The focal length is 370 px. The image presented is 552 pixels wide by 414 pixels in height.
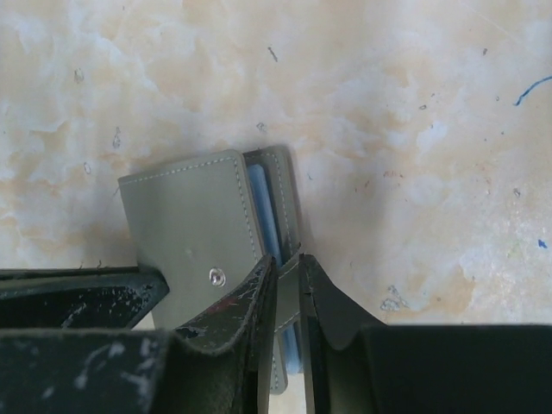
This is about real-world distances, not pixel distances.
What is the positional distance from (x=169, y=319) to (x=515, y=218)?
160mm

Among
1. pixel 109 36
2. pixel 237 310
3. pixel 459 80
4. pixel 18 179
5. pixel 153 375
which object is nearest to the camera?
pixel 153 375

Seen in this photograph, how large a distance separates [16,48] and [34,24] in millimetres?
18

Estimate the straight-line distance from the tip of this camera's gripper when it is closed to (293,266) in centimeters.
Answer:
0.5

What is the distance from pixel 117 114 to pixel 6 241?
11.2cm

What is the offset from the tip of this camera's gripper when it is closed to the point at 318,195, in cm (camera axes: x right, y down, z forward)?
(1.3, -2.6, 1.3)

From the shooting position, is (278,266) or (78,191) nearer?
(278,266)

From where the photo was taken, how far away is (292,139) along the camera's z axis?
0.533 ft

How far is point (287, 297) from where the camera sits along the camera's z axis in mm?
151

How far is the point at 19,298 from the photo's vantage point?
0.477 ft

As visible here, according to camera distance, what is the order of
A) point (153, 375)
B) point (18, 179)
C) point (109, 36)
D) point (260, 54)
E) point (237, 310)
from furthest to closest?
point (18, 179) → point (109, 36) → point (260, 54) → point (237, 310) → point (153, 375)

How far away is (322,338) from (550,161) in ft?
0.389

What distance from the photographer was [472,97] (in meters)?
0.137

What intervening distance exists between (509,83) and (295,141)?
8.5 centimetres

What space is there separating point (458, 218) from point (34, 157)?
0.220 metres

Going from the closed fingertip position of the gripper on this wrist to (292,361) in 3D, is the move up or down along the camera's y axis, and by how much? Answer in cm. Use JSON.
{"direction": "down", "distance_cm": 4.5}

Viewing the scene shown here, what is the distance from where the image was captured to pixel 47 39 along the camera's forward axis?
199 mm

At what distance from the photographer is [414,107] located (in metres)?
0.144

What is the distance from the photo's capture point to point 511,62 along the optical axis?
0.131m

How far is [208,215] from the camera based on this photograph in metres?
0.157

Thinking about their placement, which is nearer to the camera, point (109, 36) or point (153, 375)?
point (153, 375)

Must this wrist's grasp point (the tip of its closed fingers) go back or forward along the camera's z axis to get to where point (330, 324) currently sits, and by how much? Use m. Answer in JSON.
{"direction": "back", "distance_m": 0.071}

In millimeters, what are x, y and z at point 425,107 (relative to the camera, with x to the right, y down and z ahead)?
(59, -39, 143)

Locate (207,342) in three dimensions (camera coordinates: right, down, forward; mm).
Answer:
(-13, 25, 70)

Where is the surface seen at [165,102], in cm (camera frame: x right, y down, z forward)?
(-5.2, -5.0, 18.1)

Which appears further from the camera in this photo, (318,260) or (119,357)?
(318,260)

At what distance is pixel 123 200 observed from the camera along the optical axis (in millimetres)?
179
